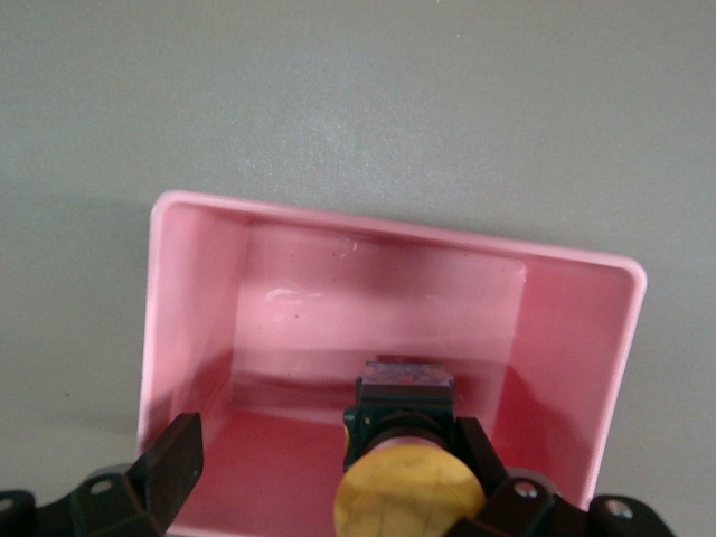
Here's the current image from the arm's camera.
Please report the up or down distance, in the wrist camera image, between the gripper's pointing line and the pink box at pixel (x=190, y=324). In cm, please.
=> 4.2 centimetres up
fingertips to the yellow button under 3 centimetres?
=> No
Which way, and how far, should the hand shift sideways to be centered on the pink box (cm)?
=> 4.8 centimetres left
